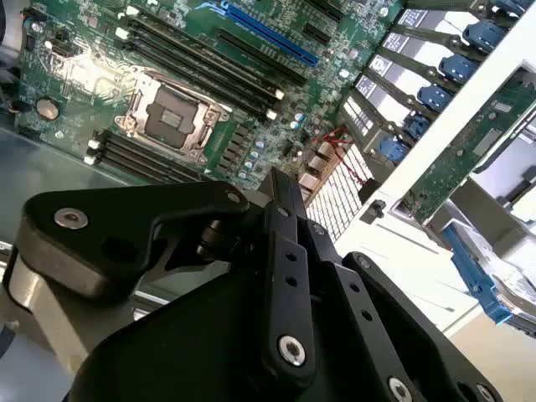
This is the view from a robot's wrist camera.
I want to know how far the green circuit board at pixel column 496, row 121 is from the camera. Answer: ~295 mm
